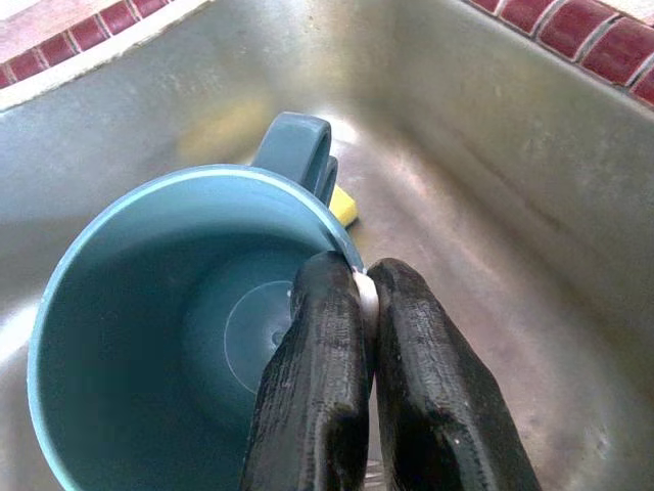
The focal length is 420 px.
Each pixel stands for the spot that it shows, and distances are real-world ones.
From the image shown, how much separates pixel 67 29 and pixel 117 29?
0.03m

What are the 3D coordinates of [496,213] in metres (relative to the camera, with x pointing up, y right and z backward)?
(0.017, 0.097, -0.237)

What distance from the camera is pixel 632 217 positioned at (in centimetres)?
15.2

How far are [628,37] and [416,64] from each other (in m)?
0.12

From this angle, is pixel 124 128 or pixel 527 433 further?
pixel 124 128

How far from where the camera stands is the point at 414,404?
5.2cm

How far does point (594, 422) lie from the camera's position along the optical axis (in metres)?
0.20

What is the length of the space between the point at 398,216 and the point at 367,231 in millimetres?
24

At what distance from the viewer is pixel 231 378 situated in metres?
0.13

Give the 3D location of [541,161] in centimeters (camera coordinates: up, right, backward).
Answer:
(3.6, 9.4, -18.1)

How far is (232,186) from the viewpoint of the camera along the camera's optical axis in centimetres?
8.7

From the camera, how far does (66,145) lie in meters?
0.24

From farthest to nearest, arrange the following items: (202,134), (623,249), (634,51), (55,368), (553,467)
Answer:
(202,134) → (553,467) → (623,249) → (634,51) → (55,368)

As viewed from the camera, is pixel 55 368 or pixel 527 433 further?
pixel 527 433

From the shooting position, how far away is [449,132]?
24.0 cm

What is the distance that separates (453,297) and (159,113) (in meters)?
0.21

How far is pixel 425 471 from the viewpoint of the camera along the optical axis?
52mm

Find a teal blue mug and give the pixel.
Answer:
(152, 318)
